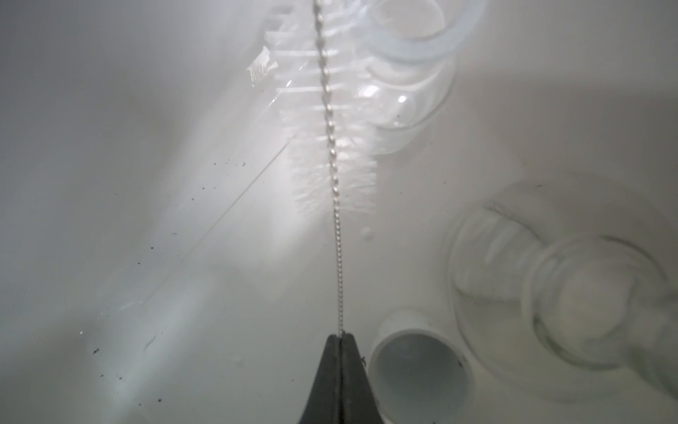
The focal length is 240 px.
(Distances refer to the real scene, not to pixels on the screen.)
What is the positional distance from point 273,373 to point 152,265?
0.10 meters

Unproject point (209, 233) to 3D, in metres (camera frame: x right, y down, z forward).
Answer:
(-0.082, 0.012, 0.151)

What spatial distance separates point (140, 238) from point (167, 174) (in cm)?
4.4

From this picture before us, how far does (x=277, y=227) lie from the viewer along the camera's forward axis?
14.6 cm

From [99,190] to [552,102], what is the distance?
275 millimetres

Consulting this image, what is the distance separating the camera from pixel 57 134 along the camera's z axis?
156 millimetres

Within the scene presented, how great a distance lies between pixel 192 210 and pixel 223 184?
2.5 centimetres

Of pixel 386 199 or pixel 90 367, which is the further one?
pixel 90 367

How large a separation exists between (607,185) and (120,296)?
0.975 feet

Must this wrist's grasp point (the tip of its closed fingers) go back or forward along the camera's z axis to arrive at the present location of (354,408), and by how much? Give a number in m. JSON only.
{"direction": "back", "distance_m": 0.034}

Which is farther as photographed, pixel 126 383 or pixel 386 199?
pixel 126 383

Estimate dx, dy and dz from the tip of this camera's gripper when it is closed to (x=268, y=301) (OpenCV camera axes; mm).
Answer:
(-45, 2, 57)

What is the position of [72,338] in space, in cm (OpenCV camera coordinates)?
(-18.4, 8.1, 16.3)

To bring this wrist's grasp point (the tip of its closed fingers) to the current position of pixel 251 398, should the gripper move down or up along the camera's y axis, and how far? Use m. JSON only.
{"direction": "down", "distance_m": 0.065}

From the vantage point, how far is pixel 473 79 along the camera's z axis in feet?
0.42

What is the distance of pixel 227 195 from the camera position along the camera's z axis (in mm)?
147

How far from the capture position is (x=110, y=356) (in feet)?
0.53

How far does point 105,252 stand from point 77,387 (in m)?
0.09

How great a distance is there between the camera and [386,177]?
0.452ft

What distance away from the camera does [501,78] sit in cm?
12.8

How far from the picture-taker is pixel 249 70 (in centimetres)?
13.9

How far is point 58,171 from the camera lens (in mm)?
157

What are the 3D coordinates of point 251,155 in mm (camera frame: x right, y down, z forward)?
(-53, -32, 144)

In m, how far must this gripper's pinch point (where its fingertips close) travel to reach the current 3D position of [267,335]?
0.08
